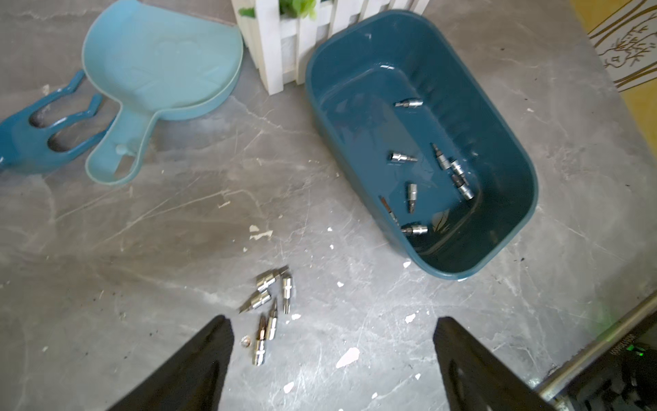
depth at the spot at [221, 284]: 229 mm
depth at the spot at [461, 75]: 244 mm
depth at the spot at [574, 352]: 281 mm
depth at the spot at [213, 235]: 236 mm
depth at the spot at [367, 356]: 240 mm
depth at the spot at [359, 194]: 253 mm
